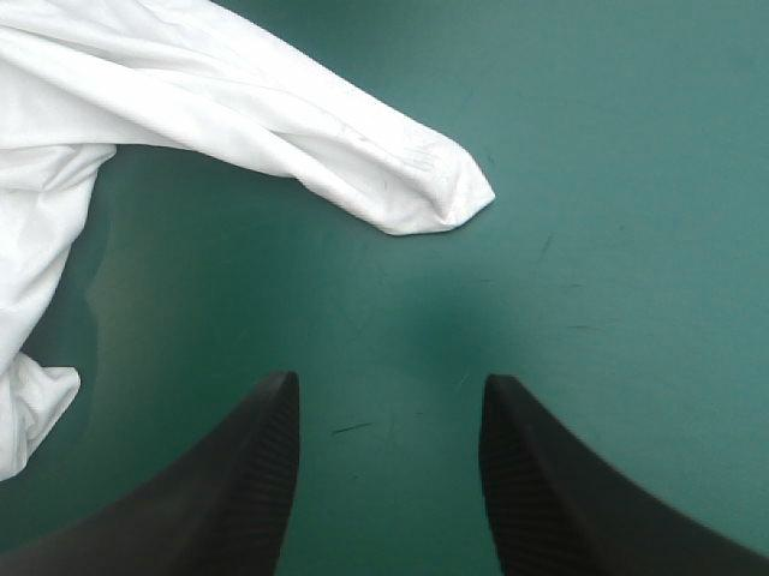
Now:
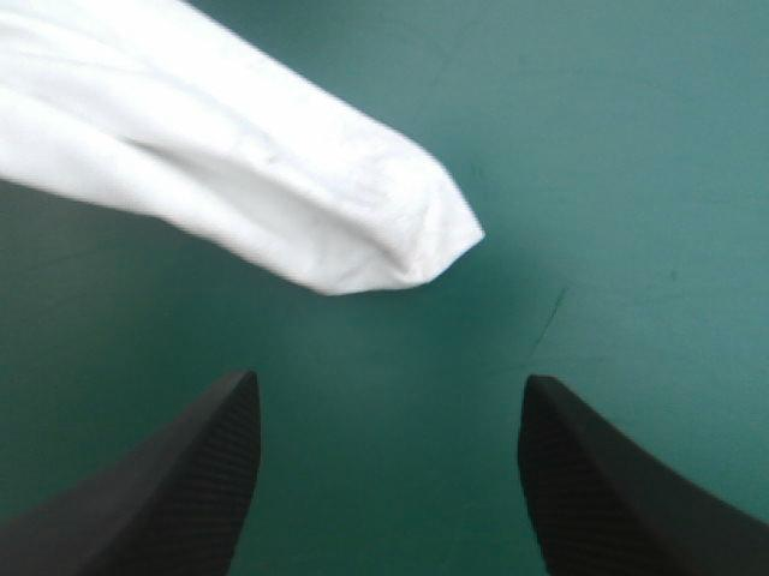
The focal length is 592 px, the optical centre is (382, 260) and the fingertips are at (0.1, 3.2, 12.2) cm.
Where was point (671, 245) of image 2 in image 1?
[621, 209]
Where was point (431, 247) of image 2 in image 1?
[461, 202]
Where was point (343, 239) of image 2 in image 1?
[403, 195]
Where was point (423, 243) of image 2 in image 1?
[456, 199]
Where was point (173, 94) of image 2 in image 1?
[303, 102]
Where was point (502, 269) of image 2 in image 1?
[508, 221]
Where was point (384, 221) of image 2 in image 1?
[431, 179]
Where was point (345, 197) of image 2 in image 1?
[407, 164]
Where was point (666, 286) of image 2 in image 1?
[618, 235]
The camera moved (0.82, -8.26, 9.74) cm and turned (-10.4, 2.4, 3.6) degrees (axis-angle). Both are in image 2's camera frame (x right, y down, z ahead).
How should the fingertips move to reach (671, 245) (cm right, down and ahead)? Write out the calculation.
Match in image 1: (621, 209)
Lens distortion: small
With the camera's turn undone = (621, 209) rotated by (10.4, -2.4, -3.6) degrees = (593, 85)
Disparity in y = 85 - 245 = -160 px
Pixels from centre = 85 - 260 = -175 px
Depth = (focal length * move down - pixels from centre * move ahead) / disparity = (592 * (-8.26) - (-175) * 9.74) / (-160) = (-4889.92 - (-1704.5)) / (-160) = -3185.42 / (-160) = 19.9 cm
Right of the camera = (x - centre x) * depth / focal length = (671 - 382) * 19.9 / 592 = 9.7 cm
Down from the camera = (y - centre y) * depth / focal length = (245 - 260) * 19.9 / 592 = -0.5 cm
Offset = (right, down, depth) - fingertips = (9.7, -0.5, 19.9) - (0.1, 3.2, 12.2) = (9.6, -3.7, 7.7) cm
If I closed now, would that point be between the fingertips? no
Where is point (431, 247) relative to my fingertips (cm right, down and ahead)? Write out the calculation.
Match in image 1: (461, 202)
Lens distortion: small
With the camera's turn undone = (461, 202) rotated by (10.4, -2.4, -3.6) degrees = (431, 87)
Disparity in y = 87 - 247 = -160 px
Pixels from centre = 87 - 260 = -173 px
Depth = (focal length * move down - pixels from centre * move ahead) / disparity = (592 * (-8.26) - (-173) * 9.74) / (-160) = (-4889.92 - (-1685.02)) / (-160) = -3204.9 / (-160) = 20.0 cm
Right of the camera = (x - centre x) * depth / focal length = (431 - 382) * 20.0 / 592 = 1.7 cm
Down from the camera = (y - centre y) * depth / focal length = (247 - 260) * 20.0 / 592 = -0.4 cm
Offset = (right, down, depth) - fingertips = (1.7, -0.4, 20.0) - (0.1, 3.2, 12.2) = (1.6, -3.6, 7.8) cm
If I closed now, would that point be between the fingertips? no
